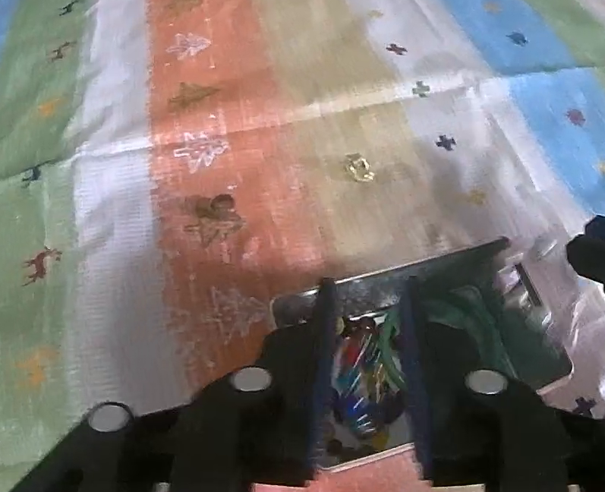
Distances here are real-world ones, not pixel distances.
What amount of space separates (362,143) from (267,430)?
31.1 cm

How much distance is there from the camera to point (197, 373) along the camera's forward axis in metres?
0.275

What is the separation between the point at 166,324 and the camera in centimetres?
29.0

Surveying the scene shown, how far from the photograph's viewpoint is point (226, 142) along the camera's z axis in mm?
362

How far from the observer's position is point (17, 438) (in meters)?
0.250

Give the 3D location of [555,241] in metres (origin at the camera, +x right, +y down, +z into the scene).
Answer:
(0.185, 0.001, 0.309)

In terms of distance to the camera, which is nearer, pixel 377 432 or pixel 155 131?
pixel 377 432

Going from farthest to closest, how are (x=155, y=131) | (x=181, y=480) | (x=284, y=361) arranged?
(x=155, y=131)
(x=284, y=361)
(x=181, y=480)

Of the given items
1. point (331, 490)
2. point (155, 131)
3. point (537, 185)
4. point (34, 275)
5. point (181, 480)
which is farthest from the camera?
point (155, 131)

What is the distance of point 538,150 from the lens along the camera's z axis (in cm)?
35.3

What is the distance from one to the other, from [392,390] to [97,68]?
0.384m

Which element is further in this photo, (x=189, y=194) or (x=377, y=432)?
(x=189, y=194)

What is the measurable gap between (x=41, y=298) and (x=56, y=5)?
0.373 meters

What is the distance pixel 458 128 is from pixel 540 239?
0.386 ft

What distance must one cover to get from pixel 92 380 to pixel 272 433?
0.245 meters

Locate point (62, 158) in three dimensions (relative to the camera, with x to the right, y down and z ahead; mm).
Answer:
(-204, -66, 352)

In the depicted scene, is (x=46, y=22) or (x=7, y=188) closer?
(x=7, y=188)

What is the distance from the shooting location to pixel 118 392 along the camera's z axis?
0.878 feet

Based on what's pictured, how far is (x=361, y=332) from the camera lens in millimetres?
276

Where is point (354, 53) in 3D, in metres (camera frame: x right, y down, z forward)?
(0.046, -0.177, 0.403)

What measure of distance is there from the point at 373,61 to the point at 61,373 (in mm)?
362

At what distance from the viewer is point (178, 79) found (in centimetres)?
39.4

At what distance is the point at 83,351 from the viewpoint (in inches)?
11.03
